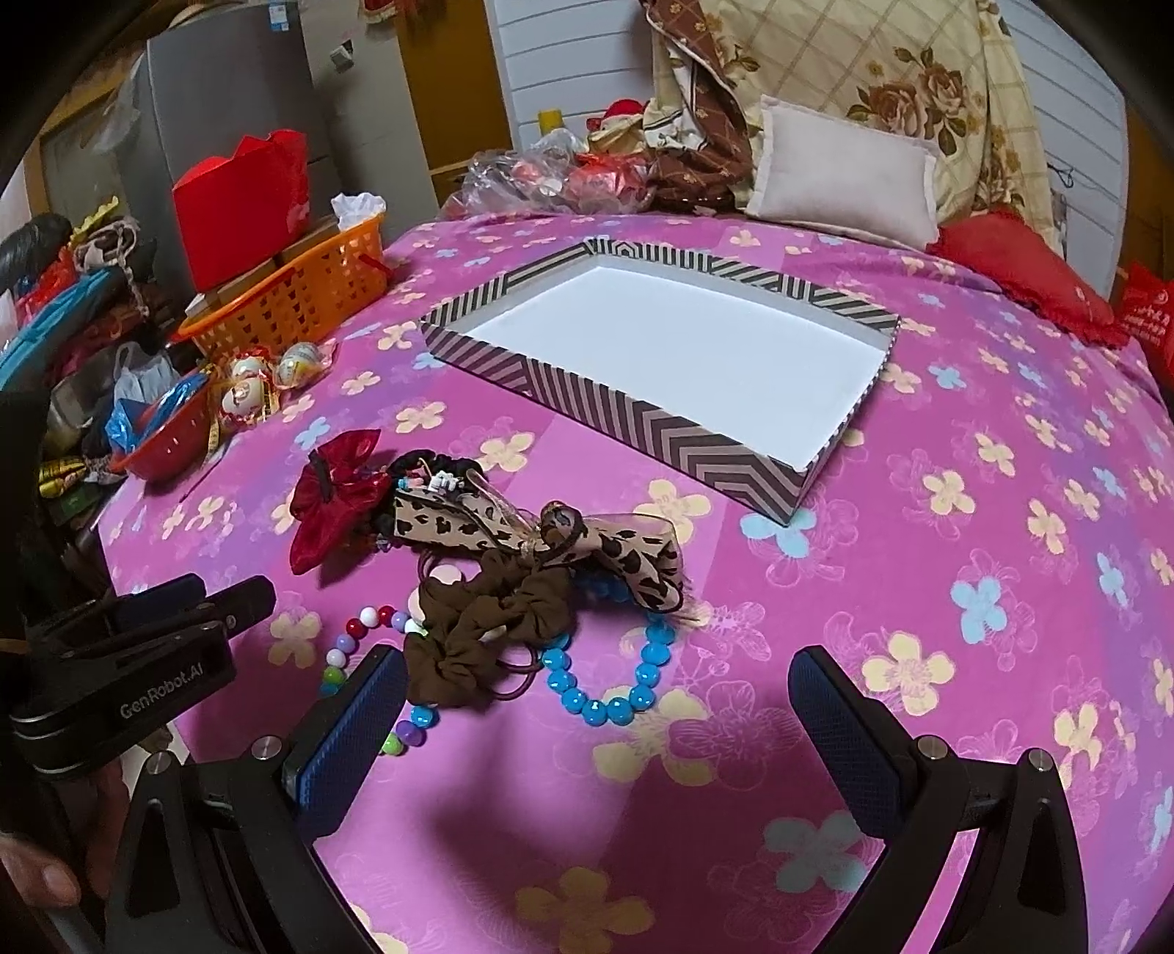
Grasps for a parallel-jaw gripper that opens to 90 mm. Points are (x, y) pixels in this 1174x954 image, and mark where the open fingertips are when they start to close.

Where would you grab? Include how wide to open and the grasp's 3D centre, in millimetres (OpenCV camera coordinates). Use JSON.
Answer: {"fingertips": [[408, 578], [481, 448]], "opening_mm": 90, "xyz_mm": [-74, -8, 227]}

